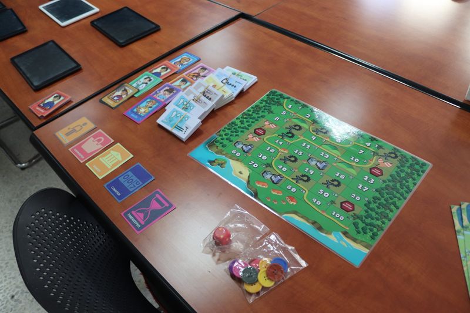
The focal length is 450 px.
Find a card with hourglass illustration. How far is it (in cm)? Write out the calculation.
Pixel: (148, 211)
Edges: (128, 222), (167, 199)
Apparent size = √((167 − 128)² + (222 − 199)²) = 45 px
Real size ≈ 8.6 cm
Distance from the camera = focal length × real size / apparent size = 450 × 8.6 / 45 = 86.0 cm
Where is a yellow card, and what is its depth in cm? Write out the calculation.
Pixel: (109, 160)
Edges: (91, 171), (127, 150)
Apparent size = √((127 − 91)² + (171 − 150)²) = 42 px
Real size ≈ 8.5 cm
Distance from the camera = focal length × real size / apparent size = 450 × 8.5 / 42 = 91.1 cm
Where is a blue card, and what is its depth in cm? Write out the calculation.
Pixel: (128, 182)
Edges: (109, 192), (147, 171)
Apparent size = √((147 − 109)² + (192 − 171)²) = 43 px
Real size ≈ 8.7 cm
Distance from the camera = focal length × real size / apparent size = 450 × 8.7 / 43 = 91.0 cm
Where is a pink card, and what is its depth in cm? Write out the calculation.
Pixel: (90, 145)
Edges: (74, 155), (108, 135)
Apparent size = √((108 − 74)² + (155 − 135)²) = 39 px
Real size ≈ 8.4 cm
Distance from the camera = focal length × real size / apparent size = 450 × 8.4 / 39 = 96.9 cm
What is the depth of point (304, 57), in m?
1.15
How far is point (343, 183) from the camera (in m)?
0.88
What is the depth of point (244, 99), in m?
1.05
